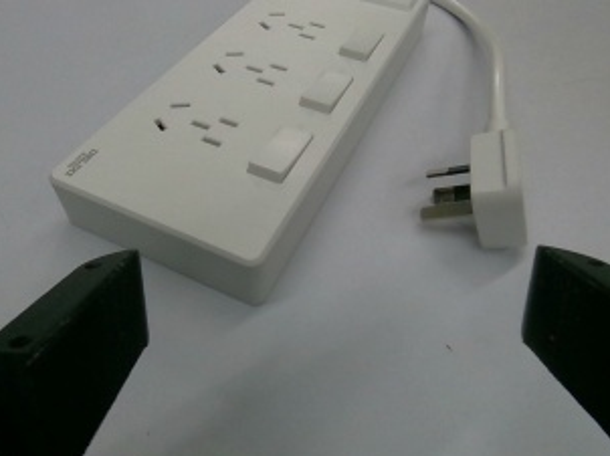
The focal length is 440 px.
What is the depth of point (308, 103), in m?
0.181
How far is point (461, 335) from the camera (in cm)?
14.7
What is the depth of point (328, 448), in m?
0.126
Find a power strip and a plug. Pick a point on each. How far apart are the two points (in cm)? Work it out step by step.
Power strip: pixel (198, 180), depth ≈ 15.5 cm
Plug: pixel (489, 198), depth ≈ 14.6 cm
Offset in the image plane ≈ 9.9 cm
Depth offset = 15.5 - 14.6 = 0.9 cm
Distance = √(offset in the image plane² + depth offset²) = √(9.9² + 0.9²) = 9.9 cm
